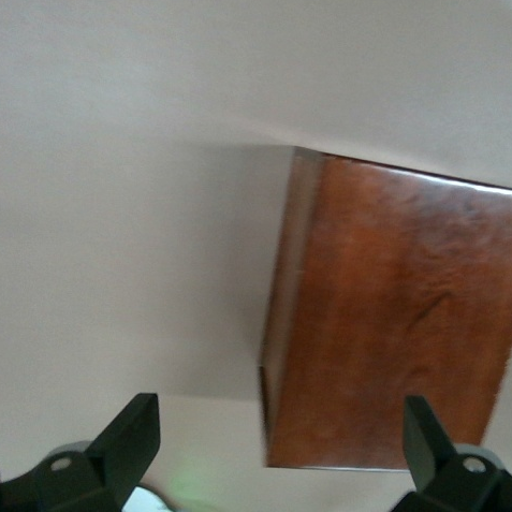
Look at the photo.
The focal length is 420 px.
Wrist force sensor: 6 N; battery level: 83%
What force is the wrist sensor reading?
The wrist force sensor reads 6 N.
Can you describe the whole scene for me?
A glossy reddish-brown, boxy object stands out on the right against a plain, pale surface, with a soft shadow to its left. Two dark gripper fingers reach in from the bottom corners, and a small bright white shape and a faint greenish glow show near the lower left.
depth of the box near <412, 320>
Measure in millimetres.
437
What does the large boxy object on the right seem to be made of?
It looks like polished or varnished wood.
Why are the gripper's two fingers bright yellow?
They aren't yellow; both gripper fingers are black.
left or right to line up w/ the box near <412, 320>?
right
